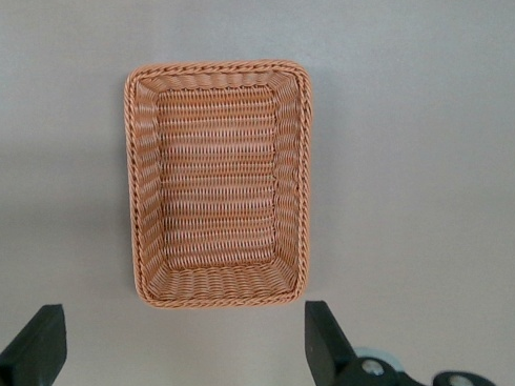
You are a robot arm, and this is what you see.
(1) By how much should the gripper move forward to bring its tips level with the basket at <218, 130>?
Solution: 44.4 centimeters
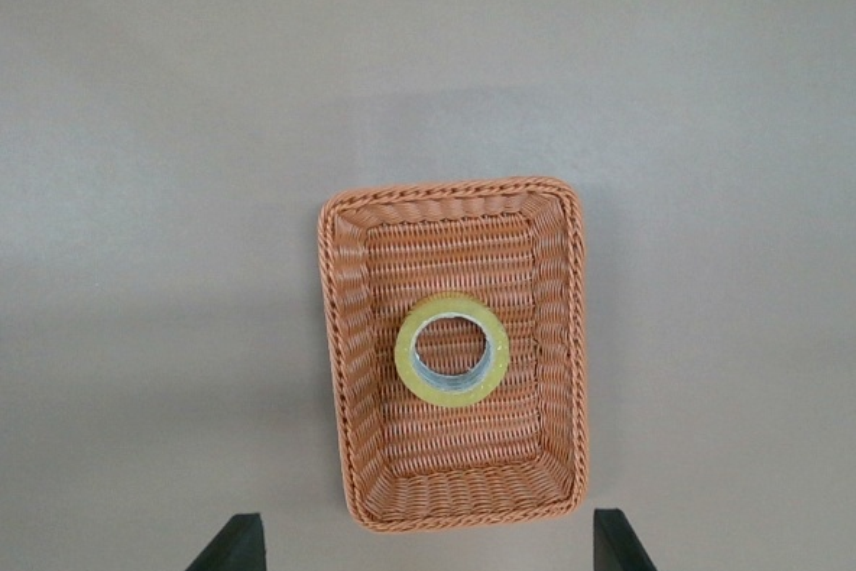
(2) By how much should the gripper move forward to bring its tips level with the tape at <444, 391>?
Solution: 38.7 centimeters
